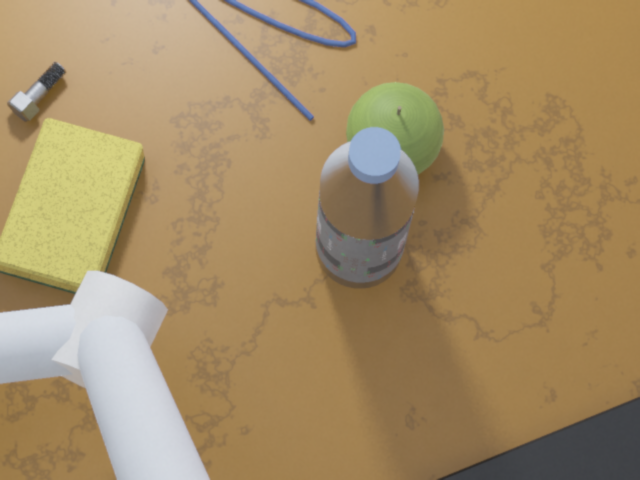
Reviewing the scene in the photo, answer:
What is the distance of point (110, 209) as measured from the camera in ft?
3.331

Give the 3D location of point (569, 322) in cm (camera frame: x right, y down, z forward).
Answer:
(17.0, 5.6, 102.5)

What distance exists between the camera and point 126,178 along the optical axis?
1.023 meters

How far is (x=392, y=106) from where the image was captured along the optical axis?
39.57 inches

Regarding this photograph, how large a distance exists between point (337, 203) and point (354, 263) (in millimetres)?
79

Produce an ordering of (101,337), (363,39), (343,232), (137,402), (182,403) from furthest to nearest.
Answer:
(363,39) → (182,403) → (343,232) → (101,337) → (137,402)

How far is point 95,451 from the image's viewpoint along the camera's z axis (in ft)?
3.243

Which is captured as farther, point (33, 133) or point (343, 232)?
point (33, 133)

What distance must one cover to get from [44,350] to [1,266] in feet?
0.458

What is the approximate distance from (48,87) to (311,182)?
196 mm

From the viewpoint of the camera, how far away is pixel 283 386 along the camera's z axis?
1006mm

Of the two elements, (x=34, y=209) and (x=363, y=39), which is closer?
(x=34, y=209)

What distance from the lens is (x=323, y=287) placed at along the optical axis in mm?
1028

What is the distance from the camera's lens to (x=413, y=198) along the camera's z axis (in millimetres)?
916

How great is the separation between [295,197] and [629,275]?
236mm

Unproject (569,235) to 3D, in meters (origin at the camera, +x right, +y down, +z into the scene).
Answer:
(0.173, -0.003, 1.045)

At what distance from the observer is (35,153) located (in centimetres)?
102.7
